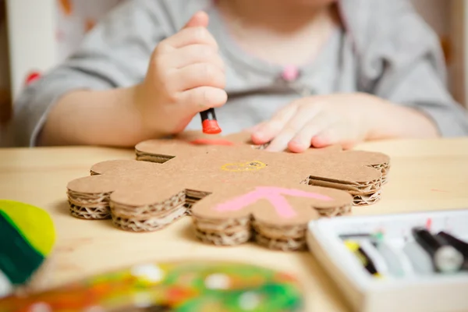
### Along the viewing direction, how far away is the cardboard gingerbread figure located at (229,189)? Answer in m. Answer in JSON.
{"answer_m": 0.481}

